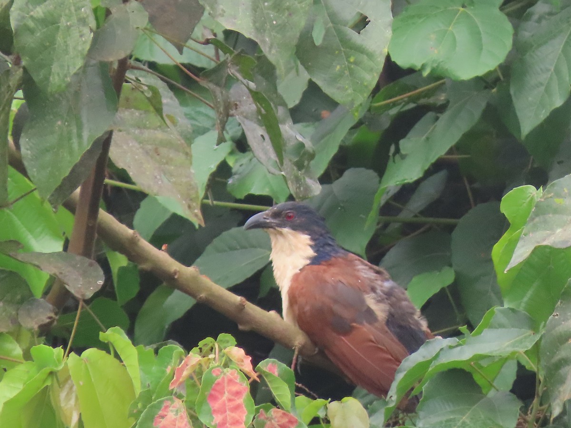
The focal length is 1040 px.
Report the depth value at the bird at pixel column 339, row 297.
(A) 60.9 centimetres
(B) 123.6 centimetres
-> B
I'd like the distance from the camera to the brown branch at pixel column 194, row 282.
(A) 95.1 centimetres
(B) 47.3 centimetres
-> A
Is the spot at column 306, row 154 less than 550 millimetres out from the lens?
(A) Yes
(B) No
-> B
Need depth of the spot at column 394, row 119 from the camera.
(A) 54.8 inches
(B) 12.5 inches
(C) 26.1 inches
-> A
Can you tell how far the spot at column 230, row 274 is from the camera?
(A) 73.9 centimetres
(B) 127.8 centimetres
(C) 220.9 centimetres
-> B
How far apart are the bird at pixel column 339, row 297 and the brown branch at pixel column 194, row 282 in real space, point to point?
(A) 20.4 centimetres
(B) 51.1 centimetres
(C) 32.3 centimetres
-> C
